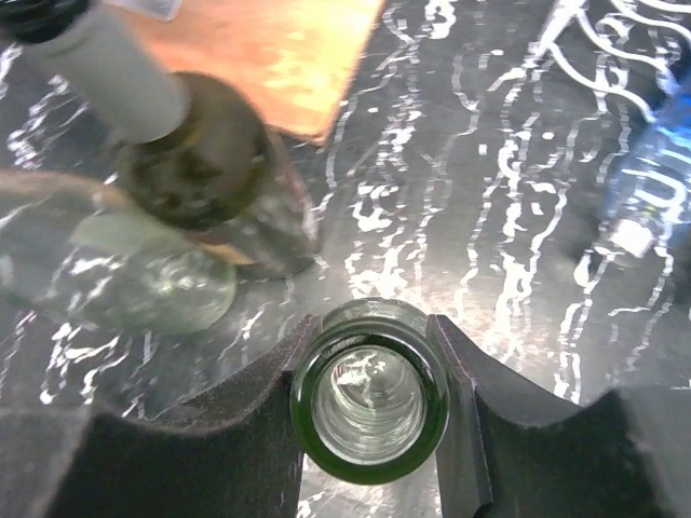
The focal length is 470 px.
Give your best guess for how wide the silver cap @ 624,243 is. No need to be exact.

0.03 m

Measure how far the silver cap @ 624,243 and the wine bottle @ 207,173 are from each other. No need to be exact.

0.28 m

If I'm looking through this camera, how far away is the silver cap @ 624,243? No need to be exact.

0.33 m

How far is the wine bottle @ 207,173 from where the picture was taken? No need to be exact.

0.20 m

